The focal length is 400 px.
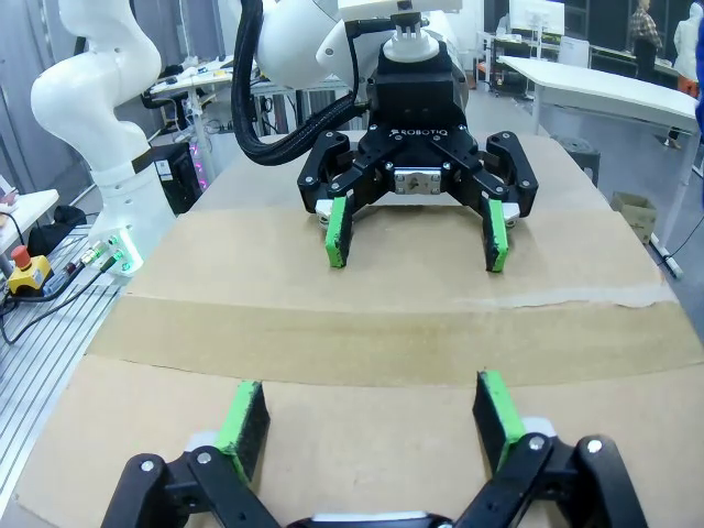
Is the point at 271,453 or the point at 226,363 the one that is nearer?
the point at 271,453

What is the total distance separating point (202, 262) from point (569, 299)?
0.228m

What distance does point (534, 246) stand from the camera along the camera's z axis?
237mm

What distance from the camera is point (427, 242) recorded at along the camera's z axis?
9.77 inches

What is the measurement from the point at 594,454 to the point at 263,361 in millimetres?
136

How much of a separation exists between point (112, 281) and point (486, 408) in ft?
2.276

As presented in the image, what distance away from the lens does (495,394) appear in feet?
0.394

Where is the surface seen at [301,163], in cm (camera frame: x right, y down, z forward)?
(-8.3, -18.0, 61.9)

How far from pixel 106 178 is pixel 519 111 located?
153.29 inches

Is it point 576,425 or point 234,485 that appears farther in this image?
point 576,425

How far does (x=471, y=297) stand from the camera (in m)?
0.209

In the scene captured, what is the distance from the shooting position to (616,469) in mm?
77

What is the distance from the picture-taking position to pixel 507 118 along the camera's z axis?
3306 millimetres

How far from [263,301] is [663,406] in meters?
0.209

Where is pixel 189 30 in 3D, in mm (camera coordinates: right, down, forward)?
(-2015, -3014, 3932)

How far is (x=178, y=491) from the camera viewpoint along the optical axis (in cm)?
9.2

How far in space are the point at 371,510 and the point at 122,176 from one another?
601mm

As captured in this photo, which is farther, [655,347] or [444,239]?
[444,239]

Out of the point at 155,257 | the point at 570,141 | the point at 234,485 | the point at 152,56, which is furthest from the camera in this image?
the point at 570,141

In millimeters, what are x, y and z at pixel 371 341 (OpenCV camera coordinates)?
(9, 32, 192)

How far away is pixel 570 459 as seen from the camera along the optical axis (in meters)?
0.091

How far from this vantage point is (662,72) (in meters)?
4.075

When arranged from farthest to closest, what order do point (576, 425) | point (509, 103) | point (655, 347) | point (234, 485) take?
point (509, 103), point (655, 347), point (576, 425), point (234, 485)
